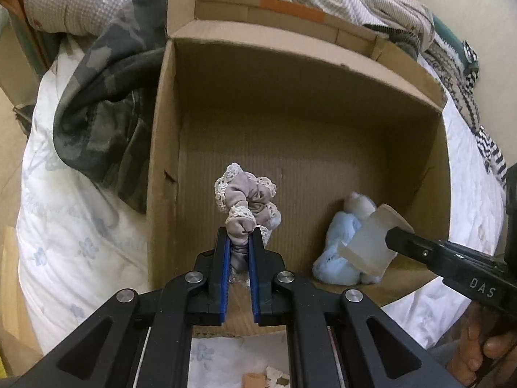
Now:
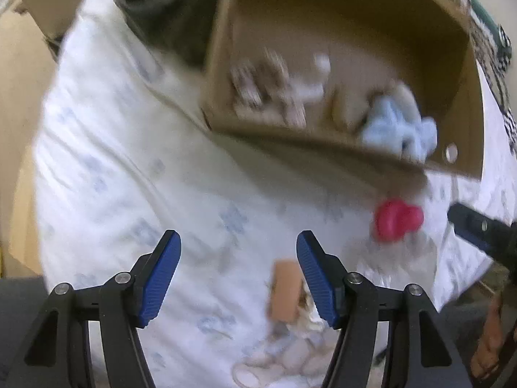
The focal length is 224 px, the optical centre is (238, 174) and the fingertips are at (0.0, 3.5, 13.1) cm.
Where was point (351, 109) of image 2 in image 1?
[308, 237]
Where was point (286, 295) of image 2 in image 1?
out of view
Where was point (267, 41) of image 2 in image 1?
[216, 177]
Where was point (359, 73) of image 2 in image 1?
[317, 188]
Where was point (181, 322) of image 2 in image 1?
out of view
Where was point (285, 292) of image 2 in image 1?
out of view
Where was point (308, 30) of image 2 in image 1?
[260, 150]
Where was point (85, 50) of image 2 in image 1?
[43, 181]
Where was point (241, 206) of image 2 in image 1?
[207, 343]
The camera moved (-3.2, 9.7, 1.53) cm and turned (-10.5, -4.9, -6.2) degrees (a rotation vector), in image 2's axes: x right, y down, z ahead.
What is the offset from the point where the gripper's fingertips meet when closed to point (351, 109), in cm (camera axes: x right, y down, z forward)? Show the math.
In image 1: (308, 237)
Lens distortion: too large to triangulate
Depth ≈ 19.6 cm
Right of the camera ≈ 11.3 cm
Down from the camera ≈ -6.4 cm
From the fingertips = (right, down, depth) - fingertips = (11.3, -6.4, 19.6) - (0.0, 3.5, 13.1) = (11.3, -9.9, 6.5) cm
Between the fingers? no
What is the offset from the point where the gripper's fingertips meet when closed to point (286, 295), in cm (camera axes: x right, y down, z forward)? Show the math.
In image 1: out of view, so can't triangulate
Depth ≈ 15.7 cm
Right of the camera ≈ 3.8 cm
Down from the camera ≈ 9.7 cm
From the fingertips = (right, down, depth) - fingertips = (3.8, 9.7, 15.7) - (0.0, 3.5, 13.1) = (3.8, 6.2, 2.6) cm
Between the fingers? no
